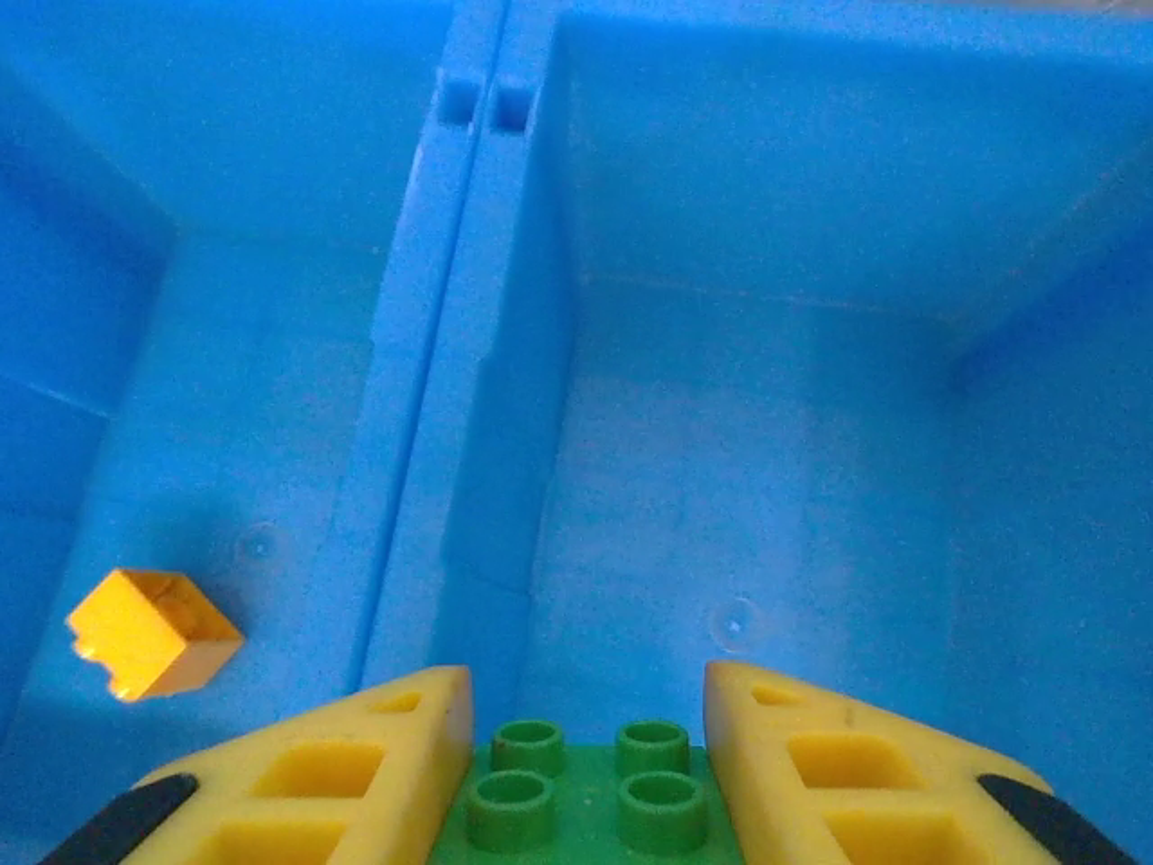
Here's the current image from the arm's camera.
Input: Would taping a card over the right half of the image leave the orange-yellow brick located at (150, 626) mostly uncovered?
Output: Yes
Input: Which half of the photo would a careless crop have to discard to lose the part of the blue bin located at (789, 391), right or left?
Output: Right
